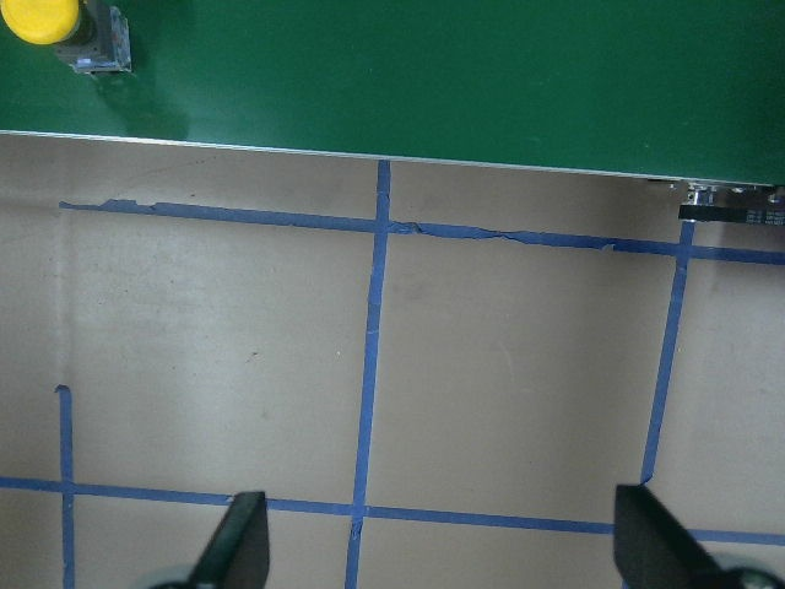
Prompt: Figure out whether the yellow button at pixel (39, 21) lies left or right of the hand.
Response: left

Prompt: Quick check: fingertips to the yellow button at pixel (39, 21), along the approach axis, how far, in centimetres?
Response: roughly 16.1 cm

